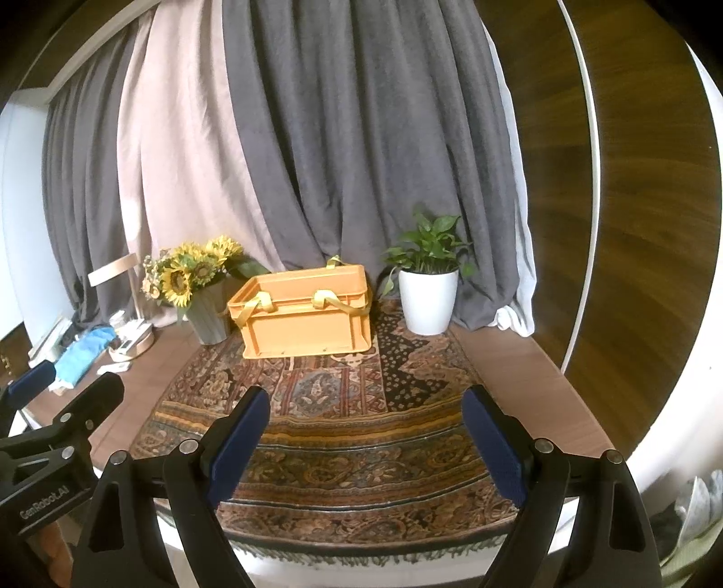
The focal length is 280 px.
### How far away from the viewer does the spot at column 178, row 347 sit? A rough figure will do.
0.67 m

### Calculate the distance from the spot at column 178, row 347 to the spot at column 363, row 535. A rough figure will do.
0.70 m

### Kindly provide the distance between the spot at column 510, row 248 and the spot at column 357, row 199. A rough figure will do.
0.37 m

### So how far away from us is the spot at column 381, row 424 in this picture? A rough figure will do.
0.41 m

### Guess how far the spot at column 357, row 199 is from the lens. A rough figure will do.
0.62 m

